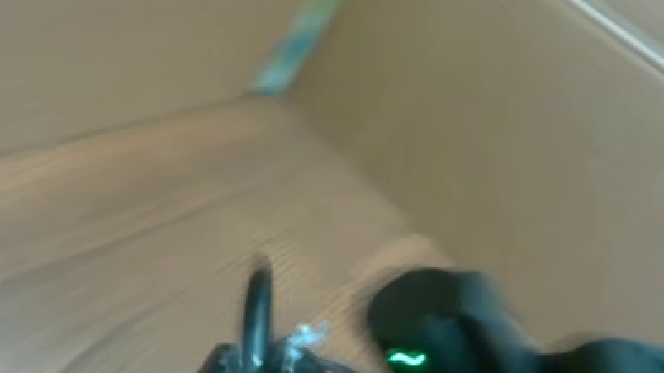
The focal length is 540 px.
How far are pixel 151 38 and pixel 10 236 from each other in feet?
0.996

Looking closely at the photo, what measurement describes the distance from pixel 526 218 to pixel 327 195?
1.081 ft

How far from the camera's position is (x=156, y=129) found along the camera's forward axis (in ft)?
2.664

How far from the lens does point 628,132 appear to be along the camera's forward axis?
841mm

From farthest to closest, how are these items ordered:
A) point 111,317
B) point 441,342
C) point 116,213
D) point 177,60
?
point 177,60 > point 116,213 > point 111,317 > point 441,342

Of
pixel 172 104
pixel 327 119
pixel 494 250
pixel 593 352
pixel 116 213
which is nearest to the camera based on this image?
pixel 593 352

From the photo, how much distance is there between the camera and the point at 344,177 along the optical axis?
3.350ft

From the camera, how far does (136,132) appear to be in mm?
779

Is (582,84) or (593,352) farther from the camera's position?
(582,84)

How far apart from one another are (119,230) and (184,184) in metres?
0.146

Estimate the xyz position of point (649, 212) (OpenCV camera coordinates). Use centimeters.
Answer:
(46.7, 3.8, 85.0)

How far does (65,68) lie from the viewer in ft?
1.926

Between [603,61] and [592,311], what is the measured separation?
393 millimetres

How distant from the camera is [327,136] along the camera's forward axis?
1.055 m

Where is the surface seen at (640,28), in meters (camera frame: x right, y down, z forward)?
(0.436, -0.226, 0.815)

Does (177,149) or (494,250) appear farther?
(494,250)

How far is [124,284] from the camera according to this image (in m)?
0.579

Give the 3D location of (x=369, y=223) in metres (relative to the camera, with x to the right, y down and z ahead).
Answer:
(0.062, 0.065, 0.951)

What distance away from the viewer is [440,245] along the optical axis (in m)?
1.004

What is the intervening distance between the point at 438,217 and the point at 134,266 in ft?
1.878

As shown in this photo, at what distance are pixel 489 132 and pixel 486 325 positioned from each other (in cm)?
69.4

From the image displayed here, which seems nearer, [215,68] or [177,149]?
[177,149]

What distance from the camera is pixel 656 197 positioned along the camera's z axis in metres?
0.843
